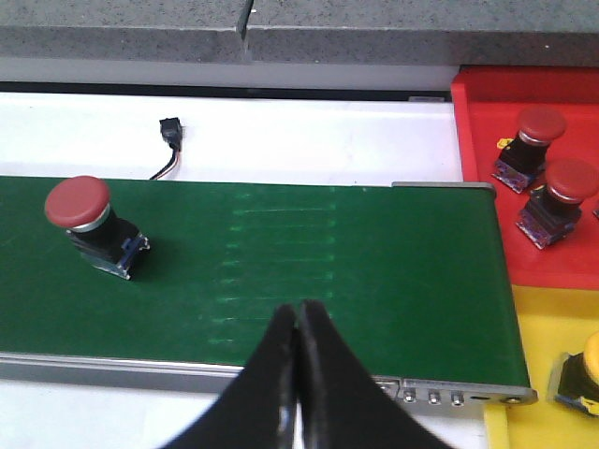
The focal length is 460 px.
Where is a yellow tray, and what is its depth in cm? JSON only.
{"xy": [558, 318], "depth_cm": 36.0}
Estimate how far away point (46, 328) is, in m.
0.31
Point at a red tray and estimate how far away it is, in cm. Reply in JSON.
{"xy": [489, 94], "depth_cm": 48.7}
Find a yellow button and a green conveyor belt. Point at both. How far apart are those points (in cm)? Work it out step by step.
Yellow button: at (591, 348), depth ~ 27.6 cm
Green conveyor belt: at (404, 264), depth ~ 32.4 cm
Gap across the image ~ 10.9 cm
Depth gap = 32.4 - 27.6 = 4.8 cm
Distance = sqrt(gap across the image**2 + depth gap**2) = sqrt(10.9**2 + 4.8**2) = 11.9 cm
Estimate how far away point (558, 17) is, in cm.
42.6
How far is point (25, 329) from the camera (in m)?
0.31
